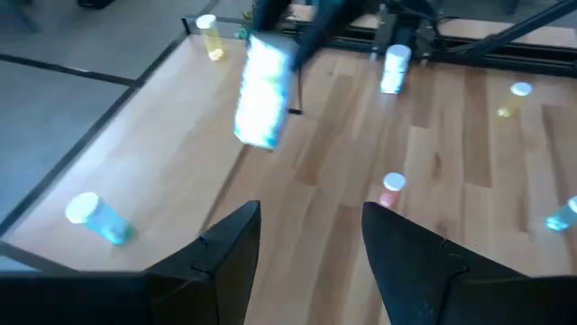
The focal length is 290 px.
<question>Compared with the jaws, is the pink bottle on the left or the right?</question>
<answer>Looks like right.</answer>
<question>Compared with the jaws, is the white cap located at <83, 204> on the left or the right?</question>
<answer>Looks like left.</answer>
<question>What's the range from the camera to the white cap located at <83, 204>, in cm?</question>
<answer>The camera is 25 cm from the white cap located at <83, 204>.</answer>
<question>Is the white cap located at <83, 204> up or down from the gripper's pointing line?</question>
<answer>To aim directly at the white cap located at <83, 204>, the end effector must shift, in its own frame, down.</answer>
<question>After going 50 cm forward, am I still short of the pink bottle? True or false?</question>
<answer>False</answer>
